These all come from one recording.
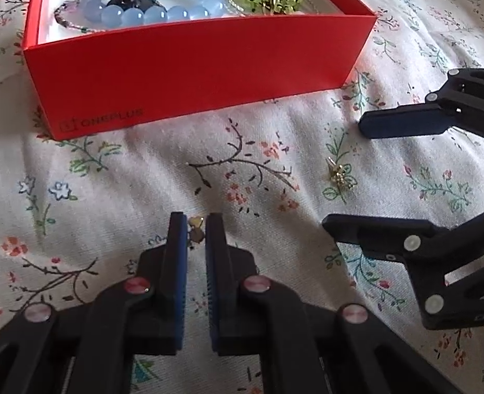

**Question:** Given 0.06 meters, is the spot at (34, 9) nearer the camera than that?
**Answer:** nope

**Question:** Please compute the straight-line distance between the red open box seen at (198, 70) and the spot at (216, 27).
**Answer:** about 0.024 meters

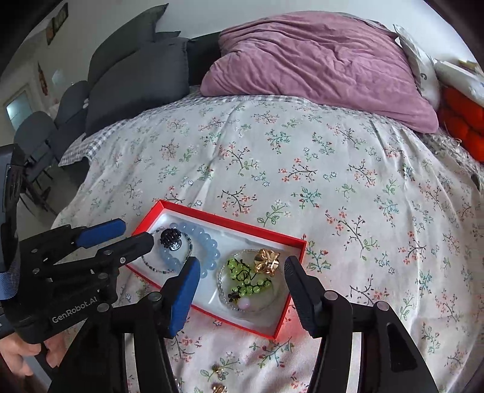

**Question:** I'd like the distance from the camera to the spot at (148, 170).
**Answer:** about 0.341 meters

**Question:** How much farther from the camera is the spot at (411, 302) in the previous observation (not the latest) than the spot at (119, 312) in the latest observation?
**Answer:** 0.078 meters

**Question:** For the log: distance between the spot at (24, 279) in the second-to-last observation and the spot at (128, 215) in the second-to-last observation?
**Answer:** about 0.053 meters

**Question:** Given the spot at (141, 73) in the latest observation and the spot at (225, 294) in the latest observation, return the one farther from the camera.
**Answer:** the spot at (141, 73) in the latest observation

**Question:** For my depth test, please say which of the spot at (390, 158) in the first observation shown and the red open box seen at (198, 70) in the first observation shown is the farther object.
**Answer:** the spot at (390, 158) in the first observation shown

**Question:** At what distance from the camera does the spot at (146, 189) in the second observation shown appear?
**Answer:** about 0.302 meters

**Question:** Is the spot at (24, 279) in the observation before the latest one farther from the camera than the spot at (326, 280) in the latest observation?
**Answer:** nope

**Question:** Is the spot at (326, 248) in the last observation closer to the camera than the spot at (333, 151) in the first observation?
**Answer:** nope

